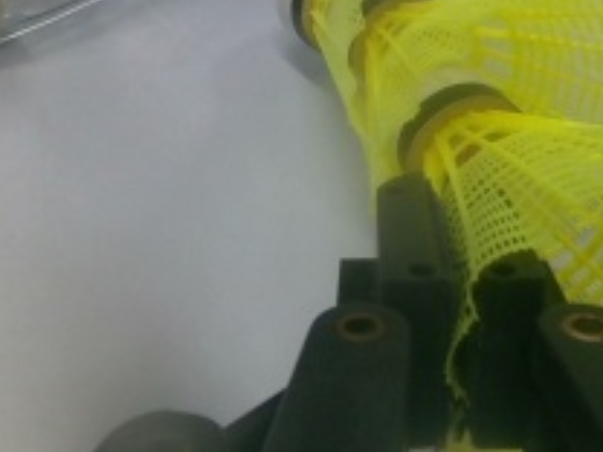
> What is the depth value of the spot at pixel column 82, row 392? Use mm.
Around 144 millimetres.
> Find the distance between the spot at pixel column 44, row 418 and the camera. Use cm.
Around 14.3 centimetres.
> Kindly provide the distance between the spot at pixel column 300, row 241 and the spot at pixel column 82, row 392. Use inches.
Around 2.3 inches.
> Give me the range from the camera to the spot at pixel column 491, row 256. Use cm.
Around 8.6 centimetres.
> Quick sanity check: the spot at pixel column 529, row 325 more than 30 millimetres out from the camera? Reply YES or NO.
YES.
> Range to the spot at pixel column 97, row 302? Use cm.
Around 15.7 centimetres.
